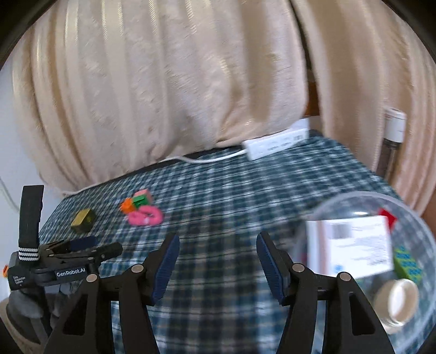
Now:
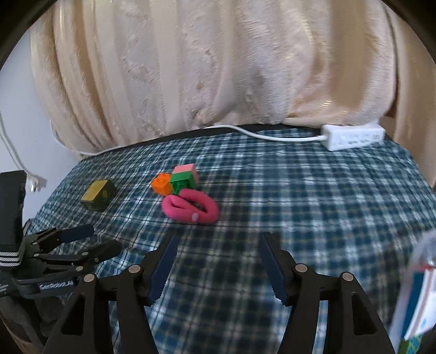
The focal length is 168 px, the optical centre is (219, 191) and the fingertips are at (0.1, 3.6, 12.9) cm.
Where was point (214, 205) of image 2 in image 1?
[158, 212]
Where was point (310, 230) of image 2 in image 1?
[222, 217]
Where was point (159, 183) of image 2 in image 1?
[126, 206]
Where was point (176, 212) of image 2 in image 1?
[135, 220]
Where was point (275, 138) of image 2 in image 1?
[209, 160]
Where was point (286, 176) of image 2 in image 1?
[211, 186]
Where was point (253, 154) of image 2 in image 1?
[191, 175]
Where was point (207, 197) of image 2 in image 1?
[155, 208]
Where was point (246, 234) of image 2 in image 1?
[179, 227]
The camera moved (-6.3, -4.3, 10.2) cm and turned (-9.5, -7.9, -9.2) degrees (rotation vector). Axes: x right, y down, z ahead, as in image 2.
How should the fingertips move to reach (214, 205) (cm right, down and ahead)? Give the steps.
Same point in image 1: (158, 212)
Lens distortion: too large to triangulate
Depth by eye ≈ 20.3 cm
Right of the camera = (x - centre x) × depth / focal length = (214 - 219) × 20.3 / 168 = -0.6 cm
Down from the camera = (y - centre y) × depth / focal length = (205 - 191) × 20.3 / 168 = 1.7 cm
From the fingertips = (right, down, depth) - fingertips = (-0.6, 1.7, 20.3) - (0.1, 3.6, 12.9) = (-0.7, -1.9, 7.4) cm
Between the fingers? no
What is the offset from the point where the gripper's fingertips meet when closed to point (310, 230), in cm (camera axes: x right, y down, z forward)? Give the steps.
Same point in image 1: (222, 217)
Lens distortion: too large to triangulate
Depth by eye ≈ 16.5 cm
Right of the camera ≈ 10.2 cm
Down from the camera ≈ 4.4 cm
From the fingertips = (right, down, depth) - fingertips = (10.2, 4.4, 16.5) - (0.1, 3.6, 12.9) = (10.1, 0.8, 3.6) cm
Between the fingers? no
